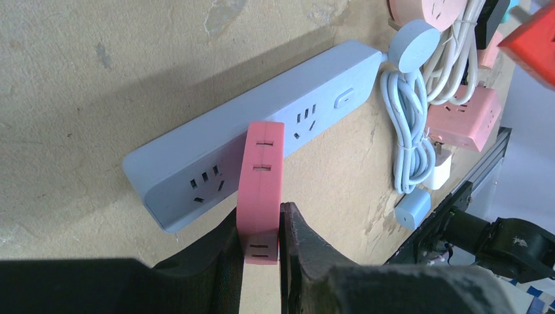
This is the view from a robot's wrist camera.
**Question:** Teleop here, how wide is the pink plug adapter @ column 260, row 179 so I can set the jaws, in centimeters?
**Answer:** 1.6 cm.

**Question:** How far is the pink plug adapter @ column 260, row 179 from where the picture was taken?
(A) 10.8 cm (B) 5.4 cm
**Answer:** (A)

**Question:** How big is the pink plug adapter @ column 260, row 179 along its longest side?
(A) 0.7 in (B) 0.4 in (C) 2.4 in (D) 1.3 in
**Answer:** (C)

